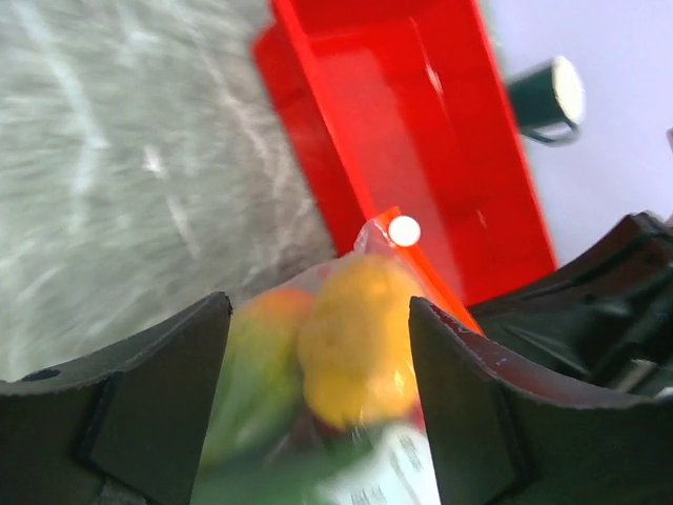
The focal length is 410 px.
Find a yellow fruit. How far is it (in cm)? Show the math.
Position in the image: (353, 351)
Edge pixels: (354, 424), (364, 255)
Apparent size = sqrt((364 - 354)^2 + (424 - 255)^2) = 169 px
Physical size: about 8.0 cm
Distance = focal length * physical size / apparent size = 410 * 8.0 / 169 = 19.4 cm
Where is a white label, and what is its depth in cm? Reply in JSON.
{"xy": [398, 473], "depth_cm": 17.3}
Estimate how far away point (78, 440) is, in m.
0.064
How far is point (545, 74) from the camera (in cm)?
51.5
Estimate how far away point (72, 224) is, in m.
0.266
